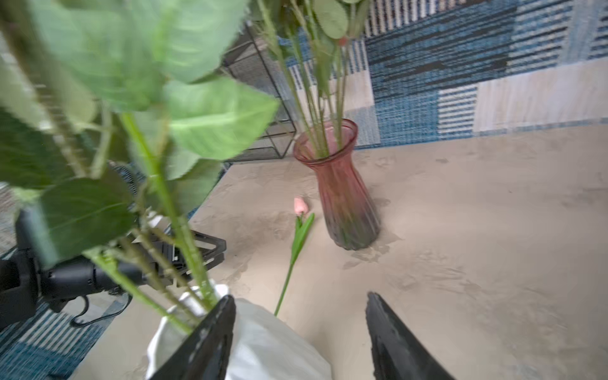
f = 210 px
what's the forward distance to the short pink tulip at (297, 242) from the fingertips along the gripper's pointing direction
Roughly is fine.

roughly 32 cm

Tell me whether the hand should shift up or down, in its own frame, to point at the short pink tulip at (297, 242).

down

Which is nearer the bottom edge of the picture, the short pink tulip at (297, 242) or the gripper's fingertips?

the gripper's fingertips

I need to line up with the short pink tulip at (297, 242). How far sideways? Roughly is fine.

1 cm to the left

